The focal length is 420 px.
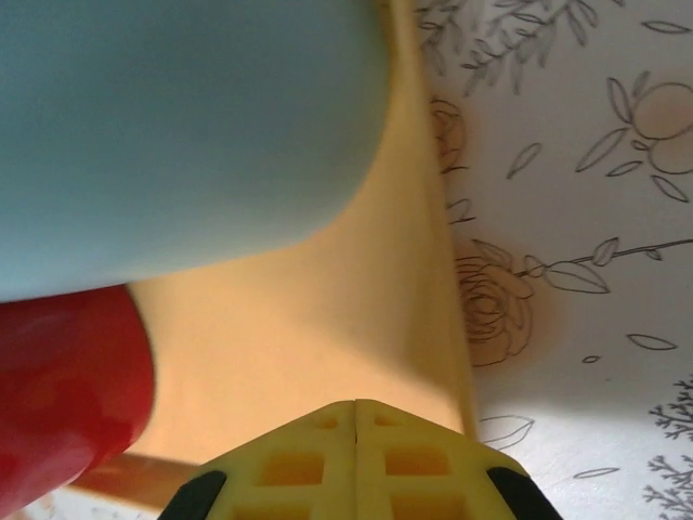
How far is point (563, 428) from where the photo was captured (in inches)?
3.63

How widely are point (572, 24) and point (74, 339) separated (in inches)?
6.05

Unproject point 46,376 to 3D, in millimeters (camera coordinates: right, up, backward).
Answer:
(-89, -34, -122)

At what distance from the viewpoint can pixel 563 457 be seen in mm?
93

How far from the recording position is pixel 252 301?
124 millimetres

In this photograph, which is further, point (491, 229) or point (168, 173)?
point (491, 229)

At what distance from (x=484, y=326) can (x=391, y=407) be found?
2.9cm

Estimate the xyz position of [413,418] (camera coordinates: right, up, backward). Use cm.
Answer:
(1.2, -3.0, -8.0)

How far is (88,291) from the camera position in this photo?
0.457 feet

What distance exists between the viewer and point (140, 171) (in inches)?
2.58

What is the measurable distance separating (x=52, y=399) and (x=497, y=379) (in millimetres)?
126

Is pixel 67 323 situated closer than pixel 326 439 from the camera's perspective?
No

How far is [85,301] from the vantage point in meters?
0.137

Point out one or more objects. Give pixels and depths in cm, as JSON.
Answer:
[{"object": "tray", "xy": [314, 325], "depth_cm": 11.5}, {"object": "light blue mug", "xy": [173, 130], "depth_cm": 6.5}, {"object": "red mug", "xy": [65, 379], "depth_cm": 12.7}]

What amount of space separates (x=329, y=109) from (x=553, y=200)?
1.88 inches

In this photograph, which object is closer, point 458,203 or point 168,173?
point 168,173

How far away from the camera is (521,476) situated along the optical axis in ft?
0.198

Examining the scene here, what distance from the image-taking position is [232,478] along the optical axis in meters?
0.061
